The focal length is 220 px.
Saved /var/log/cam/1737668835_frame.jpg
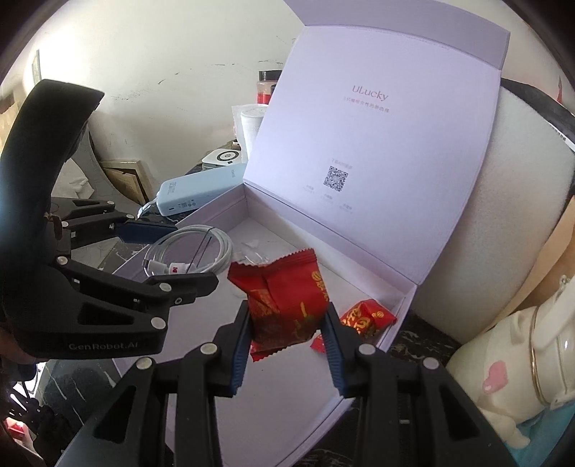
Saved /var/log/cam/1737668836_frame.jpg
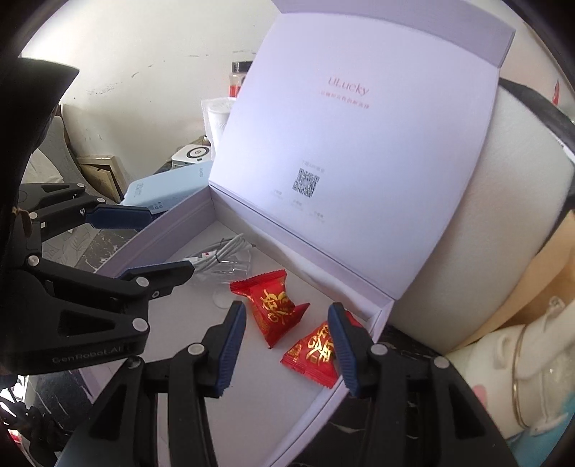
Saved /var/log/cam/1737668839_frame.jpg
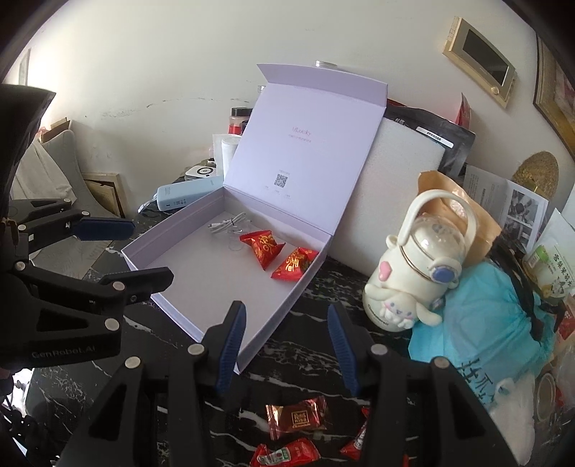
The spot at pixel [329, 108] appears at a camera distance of 0.299 meters.
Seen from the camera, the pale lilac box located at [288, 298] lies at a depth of 0.246 meters.
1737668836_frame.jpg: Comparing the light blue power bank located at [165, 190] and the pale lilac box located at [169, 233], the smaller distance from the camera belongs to the pale lilac box.
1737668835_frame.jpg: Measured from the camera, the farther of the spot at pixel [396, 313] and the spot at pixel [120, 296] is the spot at pixel [396, 313].
